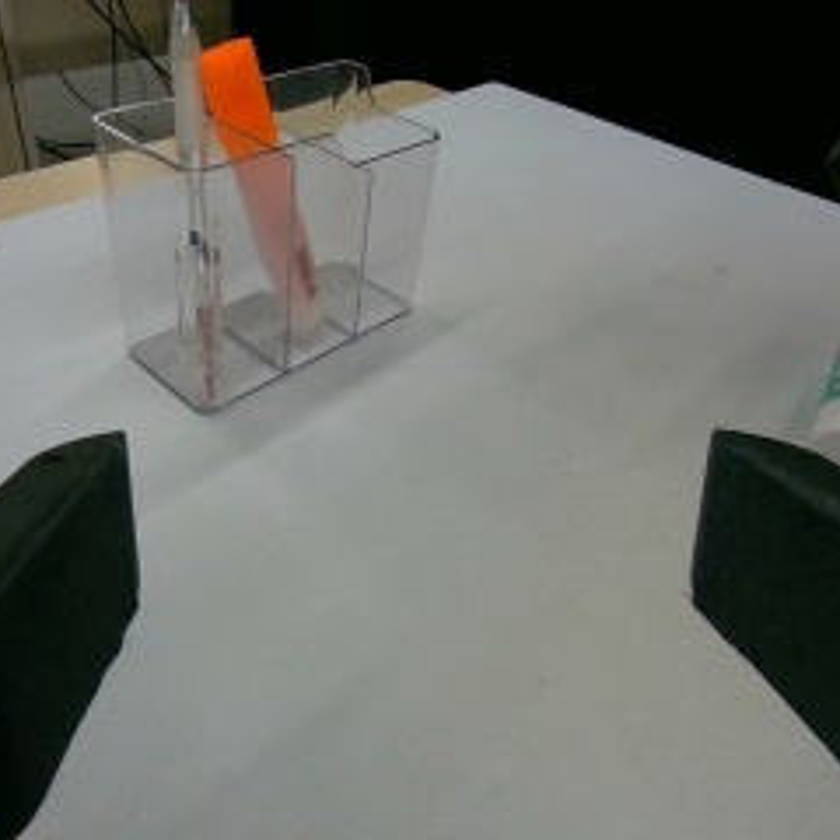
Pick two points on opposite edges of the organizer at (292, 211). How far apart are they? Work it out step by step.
Physical size ≈ 13.5 cm
Edges: (114, 270), (430, 203)
Apparent size = √((430 - 114)² + (270 - 203)²) = 323 px
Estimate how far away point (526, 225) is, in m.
0.457
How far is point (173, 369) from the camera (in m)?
0.304
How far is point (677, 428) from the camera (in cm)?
32.0
